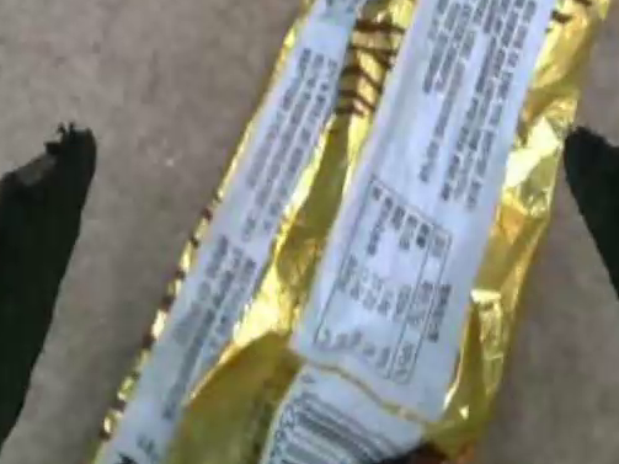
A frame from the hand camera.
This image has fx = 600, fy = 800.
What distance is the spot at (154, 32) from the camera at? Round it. From the viewpoint of this photo, the spot at (154, 32) is 6 inches away.
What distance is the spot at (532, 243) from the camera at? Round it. From the viewpoint of this photo, the spot at (532, 243) is 5 inches away.
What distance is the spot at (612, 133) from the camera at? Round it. From the viewpoint of this photo, the spot at (612, 133) is 6 inches away.
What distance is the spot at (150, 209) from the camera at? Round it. From the viewpoint of this photo, the spot at (150, 209) is 6 inches away.
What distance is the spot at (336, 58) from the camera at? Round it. From the viewpoint of this photo, the spot at (336, 58) is 6 inches away.
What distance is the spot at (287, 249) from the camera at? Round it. From the viewpoint of this photo, the spot at (287, 249) is 5 inches away.
